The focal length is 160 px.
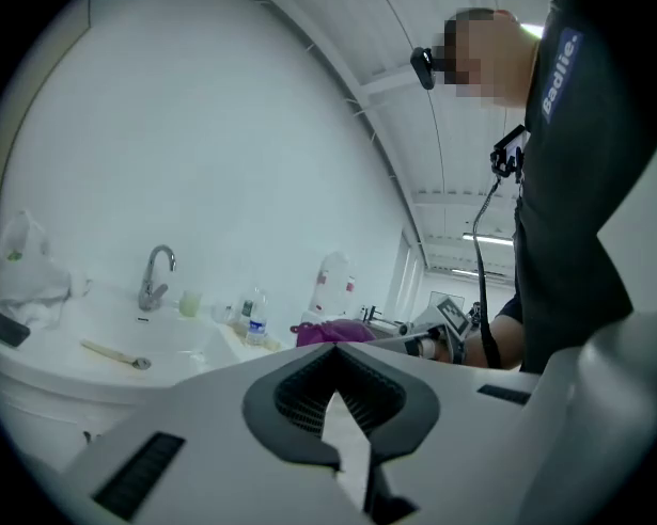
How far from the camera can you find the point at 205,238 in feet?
2.06

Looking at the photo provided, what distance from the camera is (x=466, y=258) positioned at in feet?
13.46

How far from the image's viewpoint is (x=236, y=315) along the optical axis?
71.9cm

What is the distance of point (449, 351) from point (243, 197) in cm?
92.7

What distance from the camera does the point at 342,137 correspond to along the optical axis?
4.033 feet

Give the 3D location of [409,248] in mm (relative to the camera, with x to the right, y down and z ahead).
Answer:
(2151, -390, 3983)

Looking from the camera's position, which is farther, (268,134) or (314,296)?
(314,296)

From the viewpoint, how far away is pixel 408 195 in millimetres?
2409

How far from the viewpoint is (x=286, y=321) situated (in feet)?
3.47

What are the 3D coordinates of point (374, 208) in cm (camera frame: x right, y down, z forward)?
(55.1, -65.5, 184.9)

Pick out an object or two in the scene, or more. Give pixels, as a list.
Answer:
- basin [120,354]

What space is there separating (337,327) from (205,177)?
82.6 centimetres

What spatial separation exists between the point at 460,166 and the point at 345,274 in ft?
7.40

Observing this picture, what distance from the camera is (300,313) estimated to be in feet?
3.78

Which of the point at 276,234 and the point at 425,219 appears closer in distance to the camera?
the point at 276,234

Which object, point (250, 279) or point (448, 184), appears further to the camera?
point (448, 184)

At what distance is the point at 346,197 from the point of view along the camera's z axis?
1.40 m

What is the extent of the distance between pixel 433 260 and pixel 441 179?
127.37 inches
